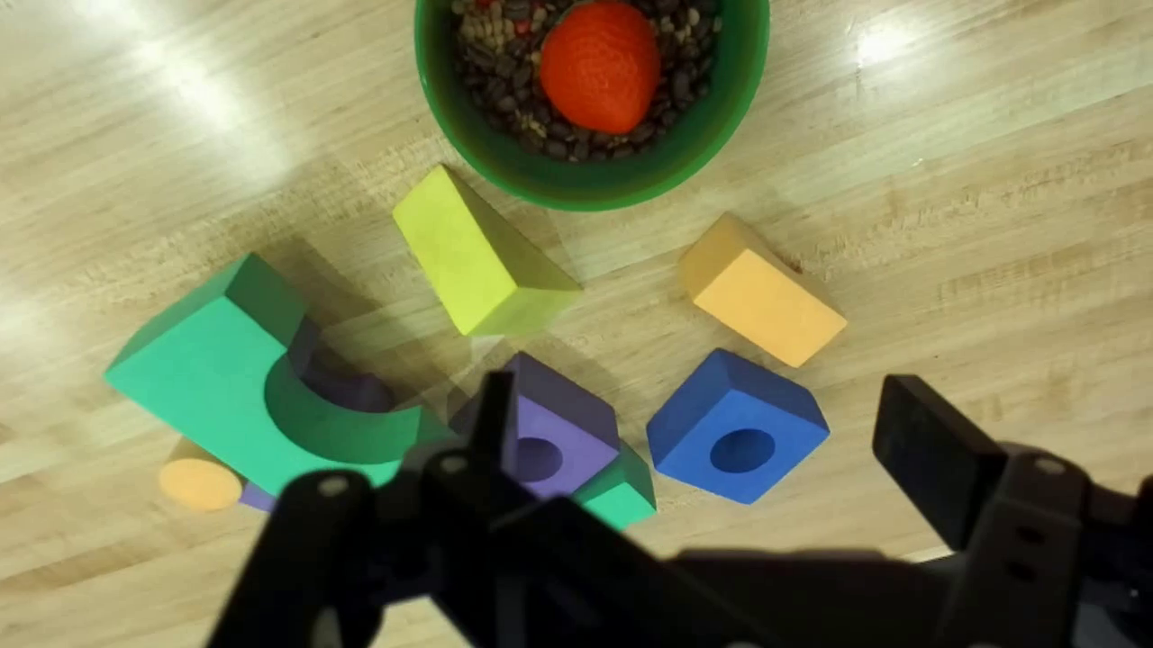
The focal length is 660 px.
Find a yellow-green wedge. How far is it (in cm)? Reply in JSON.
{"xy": [460, 253], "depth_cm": 30.5}
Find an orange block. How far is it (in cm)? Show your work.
Location: (766, 302)
Edges: (695, 243), (820, 349)
Apparent size = sqrt((820 - 695)^2 + (349 - 243)^2) = 164 px
True size: about 8.3 cm
Depth = focal length * true size / apparent size = 660 * 8.3 / 164 = 33.4 cm
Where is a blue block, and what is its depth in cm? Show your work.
Location: (743, 450)
Edges: (687, 482), (784, 378)
Apparent size = sqrt((784 - 687)^2 + (482 - 378)^2) = 142 px
True size: about 8.4 cm
Depth = focal length * true size / apparent size = 660 * 8.4 / 142 = 39.0 cm
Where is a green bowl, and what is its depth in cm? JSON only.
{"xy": [595, 187], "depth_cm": 26.7}
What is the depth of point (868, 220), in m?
0.341
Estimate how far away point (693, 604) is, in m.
0.074
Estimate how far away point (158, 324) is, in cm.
28.7
